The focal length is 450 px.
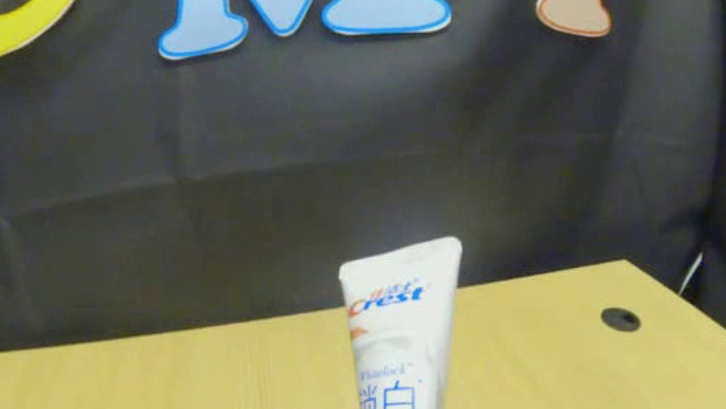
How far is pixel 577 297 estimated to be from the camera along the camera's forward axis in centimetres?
55.3

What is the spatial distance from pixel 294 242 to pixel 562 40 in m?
0.590

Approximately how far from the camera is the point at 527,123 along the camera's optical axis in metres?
0.675

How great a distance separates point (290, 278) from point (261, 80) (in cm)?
35.0

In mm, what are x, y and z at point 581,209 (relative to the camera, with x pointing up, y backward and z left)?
(1, -728, -399)

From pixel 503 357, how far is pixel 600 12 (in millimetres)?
685

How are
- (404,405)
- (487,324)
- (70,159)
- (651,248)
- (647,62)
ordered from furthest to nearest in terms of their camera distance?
(651,248) > (647,62) > (70,159) > (487,324) > (404,405)

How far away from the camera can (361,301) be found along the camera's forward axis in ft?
0.468

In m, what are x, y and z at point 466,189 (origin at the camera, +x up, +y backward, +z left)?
(0.030, -0.684, -0.165)

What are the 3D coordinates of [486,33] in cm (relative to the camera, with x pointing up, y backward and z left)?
(31.6, -62.4, -18.3)

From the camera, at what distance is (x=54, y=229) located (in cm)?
57.3

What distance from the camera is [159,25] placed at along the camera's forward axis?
565 mm

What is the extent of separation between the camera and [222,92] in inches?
23.80

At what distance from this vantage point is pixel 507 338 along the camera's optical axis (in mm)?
476

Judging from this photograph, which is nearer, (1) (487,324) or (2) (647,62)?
(1) (487,324)

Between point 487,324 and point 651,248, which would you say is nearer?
point 487,324

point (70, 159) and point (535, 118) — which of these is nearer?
point (70, 159)

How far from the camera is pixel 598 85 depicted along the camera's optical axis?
2.206 ft

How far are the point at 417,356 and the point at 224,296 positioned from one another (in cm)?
58.9

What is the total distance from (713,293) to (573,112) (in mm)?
576

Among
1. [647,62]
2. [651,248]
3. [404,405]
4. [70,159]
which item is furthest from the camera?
[651,248]

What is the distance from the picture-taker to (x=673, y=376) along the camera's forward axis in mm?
371

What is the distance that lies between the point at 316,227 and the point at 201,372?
30.2 cm
